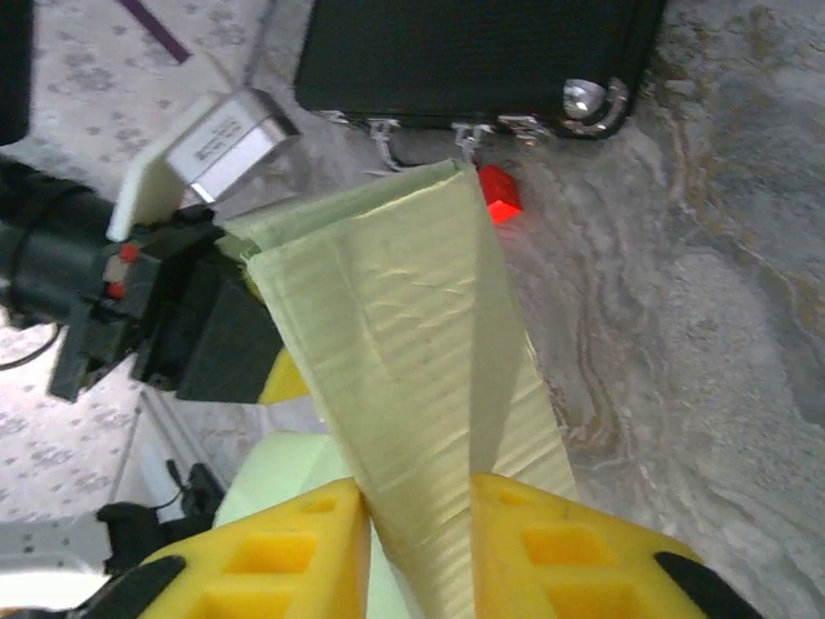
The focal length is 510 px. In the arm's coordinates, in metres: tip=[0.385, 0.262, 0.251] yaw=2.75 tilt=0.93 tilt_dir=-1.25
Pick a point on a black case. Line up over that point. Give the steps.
Black case: pixel (477, 53)
Going straight down, the gripper lands at: (419, 500)
Offset right in the picture ≈ -0.081 m, ignoring height (the point only appears right of the landing spot because of the viewpoint)
Offset up in the picture ≈ 0.235 m
Picture right, in the arm's axes = (cos(yaw), sin(yaw)) = (cos(2.75), sin(2.75)) = (-0.924, 0.382)
Picture up, in the arm's axes = (-sin(yaw), cos(yaw)) = (-0.382, -0.924)
Move = offset right · picture right + offset up · picture up = -0.081 · (-0.924, 0.382) + 0.235 · (-0.382, -0.924) = (-0.015, -0.248) m
Target = tip + move = (0.385, 0.262) + (-0.015, -0.248) = (0.370, 0.014) m
Distance to move = √((-0.015)² + (-0.248)²) = 0.248 m
Lined up before moving (within 0.02 m)? 0.248 ≥ 0.02, so no
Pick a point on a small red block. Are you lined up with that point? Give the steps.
Small red block: pixel (499, 192)
Going straight down, the gripper lands at: (419, 500)
Offset right in the picture ≈ -0.097 m, ignoring height (the point only appears right of the landing spot because of the viewpoint)
Offset up in the picture ≈ 0.161 m
Picture right, in the arm's axes = (cos(yaw), sin(yaw)) = (cos(2.75), sin(2.75)) = (-0.924, 0.382)
Picture up, in the arm's axes = (-sin(yaw), cos(yaw)) = (-0.382, -0.924)
Move = offset right · picture right + offset up · picture up = -0.097 · (-0.924, 0.382) + 0.161 · (-0.382, -0.924) = (0.028, -0.186) m
Target = tip + move = (0.385, 0.262) + (0.028, -0.186) = (0.413, 0.076) m
Distance to move = √(0.028² + (-0.186)²) = 0.188 m
Lined up (within 0.02 m)? 0.188 ≥ 0.02, so no
